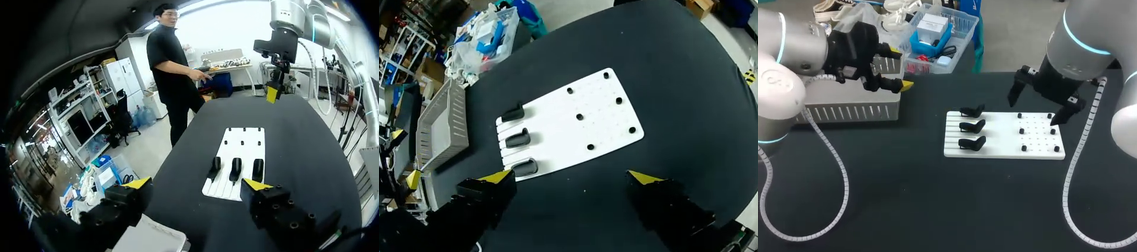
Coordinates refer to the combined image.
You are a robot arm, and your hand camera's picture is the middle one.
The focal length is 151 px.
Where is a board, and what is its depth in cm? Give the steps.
Pixel: (574, 120)
Opposite edges: (550, 93), (580, 163)
Span in the image = sqrt((580 - 550)**2 + (163 - 93)**2) = 76 px
True span ~ 15.8 cm
Distance from the camera = focal length * true span / span in the image = 151 * 15.8 / 76 = 31.4 cm
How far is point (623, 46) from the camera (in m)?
0.32
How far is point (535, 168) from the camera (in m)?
0.26
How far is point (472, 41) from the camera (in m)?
0.77
